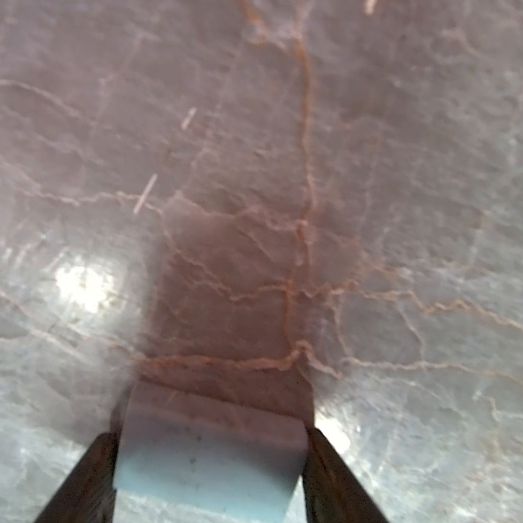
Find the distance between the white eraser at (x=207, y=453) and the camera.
8.6 cm
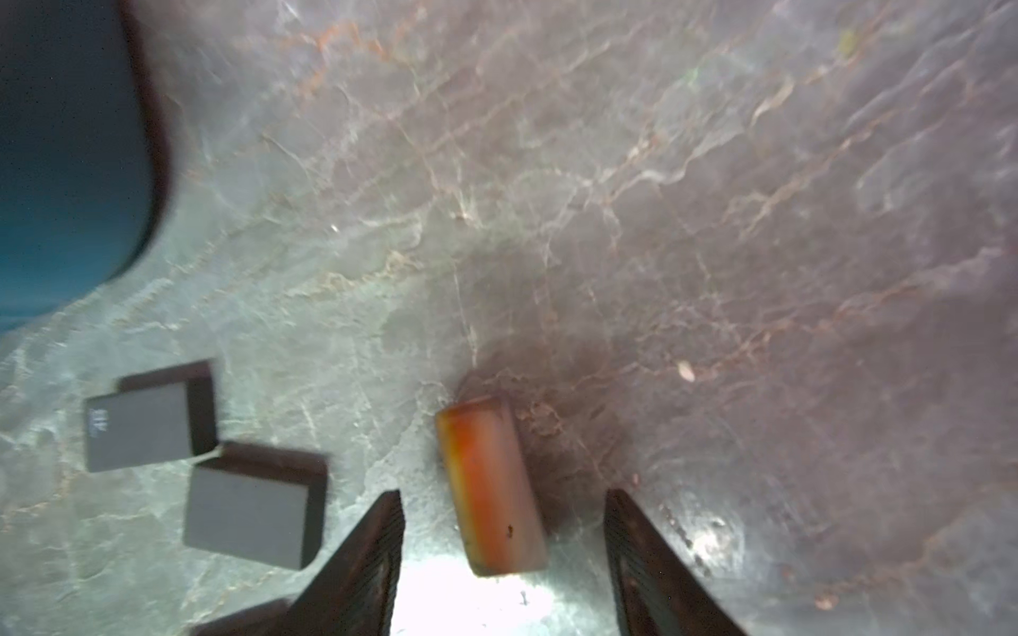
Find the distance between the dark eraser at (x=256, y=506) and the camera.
11.4 cm
